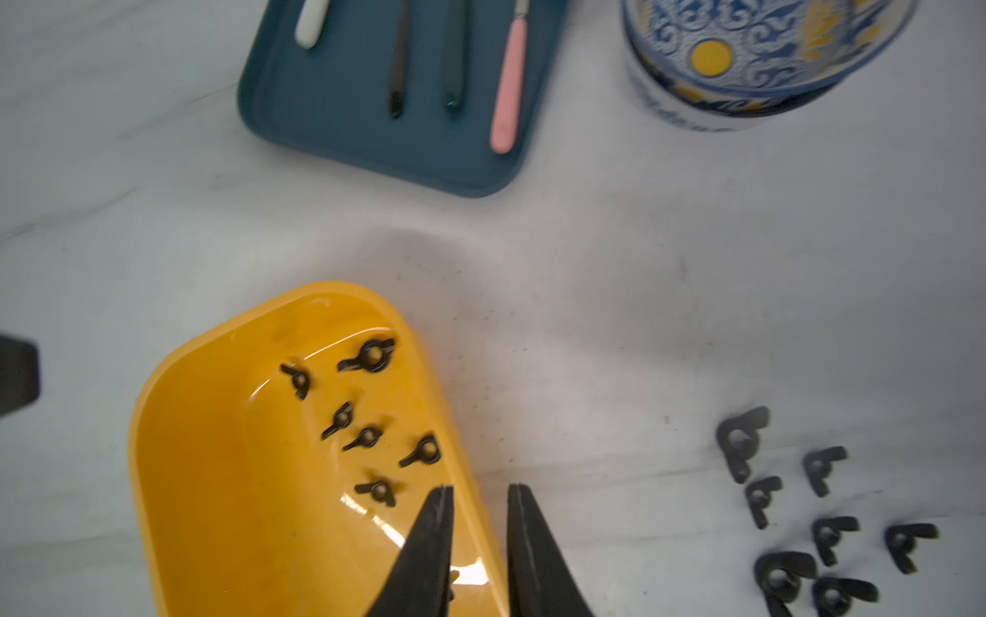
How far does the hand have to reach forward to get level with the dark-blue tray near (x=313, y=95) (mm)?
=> Close to 241 millimeters.
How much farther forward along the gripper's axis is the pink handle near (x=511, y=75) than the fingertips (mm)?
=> Estimated 207 millimeters.
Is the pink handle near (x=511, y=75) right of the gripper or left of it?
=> Pretty sure it's right.
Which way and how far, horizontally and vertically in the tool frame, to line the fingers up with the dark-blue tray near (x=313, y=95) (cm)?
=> Shift 13.3 centimeters left and 10.6 centimeters up.
